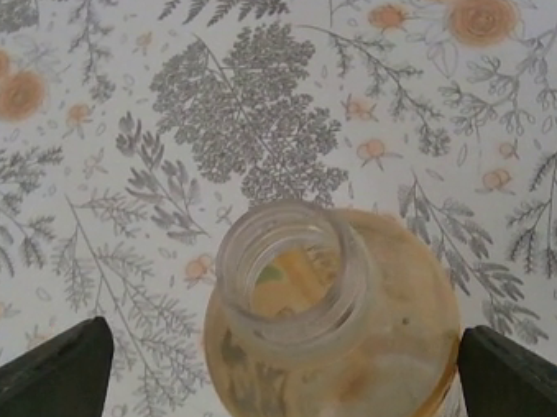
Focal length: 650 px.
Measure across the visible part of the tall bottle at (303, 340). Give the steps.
Physical size ≈ 5.9 cm
Edge pixels: (206, 326), (454, 363)
Size in the image = sqrt((454 - 206)^2 + (363 - 326)^2) = 251 px
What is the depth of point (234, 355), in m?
0.146
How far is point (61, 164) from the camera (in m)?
0.409
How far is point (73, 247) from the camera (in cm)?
38.4
